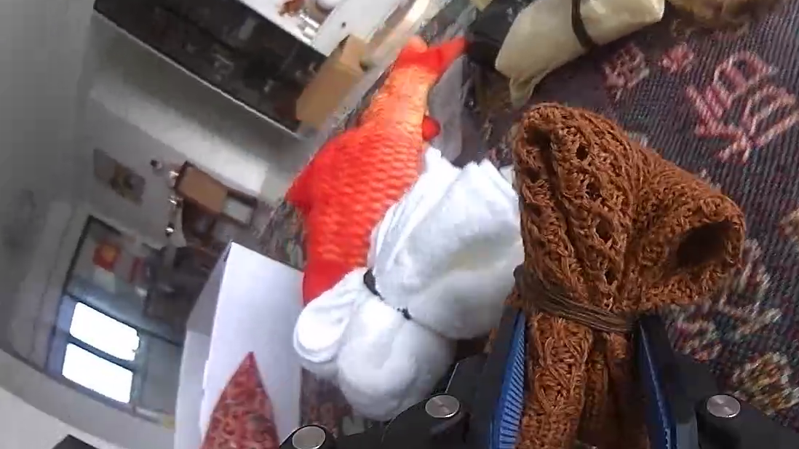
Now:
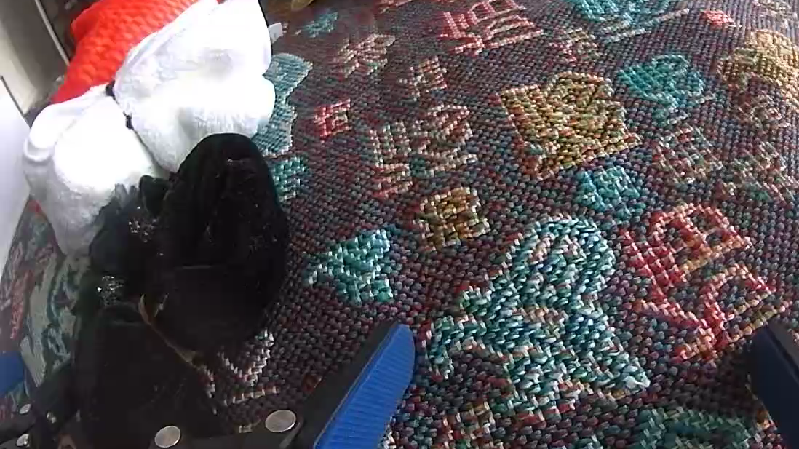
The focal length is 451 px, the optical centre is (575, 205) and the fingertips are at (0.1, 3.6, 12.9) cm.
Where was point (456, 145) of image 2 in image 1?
[756, 298]
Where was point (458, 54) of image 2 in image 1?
[726, 161]
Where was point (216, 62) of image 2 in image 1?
[479, 252]
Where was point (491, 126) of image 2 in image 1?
[787, 270]
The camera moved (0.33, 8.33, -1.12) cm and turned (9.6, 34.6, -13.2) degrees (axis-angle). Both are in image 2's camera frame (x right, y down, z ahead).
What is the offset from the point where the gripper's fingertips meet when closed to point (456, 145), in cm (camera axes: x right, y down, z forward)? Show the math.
In image 1: (756, 298)
Lens distortion: small
Without the rotation = (756, 298) rotated by (-9.6, -34.6, 13.2) degrees = (441, 385)
Shift in y = 385 - 145 = 240 px
Pixels from centre = 385 - 205 = 180 px
Depth = (focal length · move down - pixels from centre · move ahead) / shift = (451 · 8.33 - 180 · (-1.12)) / 240 = (3756.83 - (-201.6)) / 240 = 3958.43 / 240 = 16.5 cm
Right of the camera = (x - centre x) · depth / focal length = (456 - 575) · 16.5 / 451 = -4.4 cm
Down from the camera = (y - centre y) · depth / focal length = (145 - 205) · 16.5 / 451 = -2.2 cm
Offset = (right, down, depth) - fingertips = (-4.4, -2.2, 16.5) - (0.1, 3.6, 12.9) = (-4.5, -5.8, 3.6) cm
Between the fingers? no
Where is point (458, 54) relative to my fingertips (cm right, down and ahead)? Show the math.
In image 1: (726, 161)
Lens distortion: small
Without the rotation = (726, 161) rotated by (-9.6, -34.6, 13.2) degrees = (444, 242)
Shift in y = 242 - 54 = 188 px
Pixels from centre = 242 - 205 = 37 px
Depth = (focal length · move down - pixels from centre · move ahead) / shift = (451 · 8.33 - 37 · (-1.12)) / 188 = (3756.83 - (-41.44)) / 188 = 3798.27 / 188 = 20.2 cm
Right of the camera ≈ -5.6 cm
Down from the camera ≈ -7.2 cm
Offset = (right, down, depth) - fingertips = (-5.6, -7.2, 20.2) - (0.1, 3.6, 12.9) = (-5.7, -10.8, 7.3) cm
Between the fingers? no
